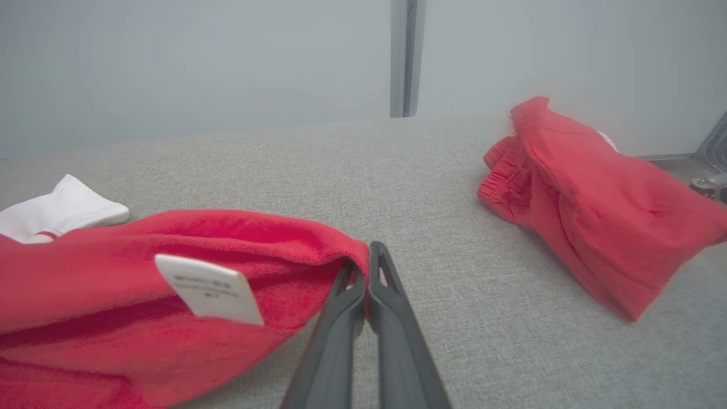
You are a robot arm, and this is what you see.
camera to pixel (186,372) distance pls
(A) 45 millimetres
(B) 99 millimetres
B

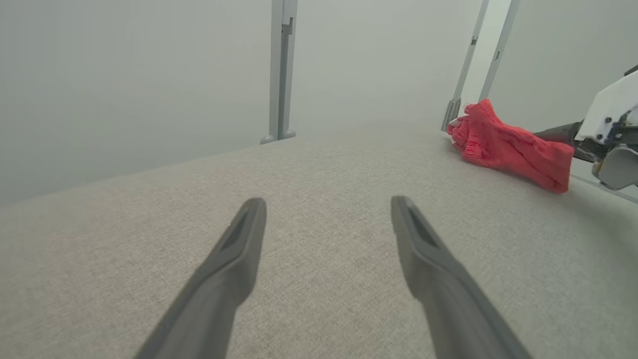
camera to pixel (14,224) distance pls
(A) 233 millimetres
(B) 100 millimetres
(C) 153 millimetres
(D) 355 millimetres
A

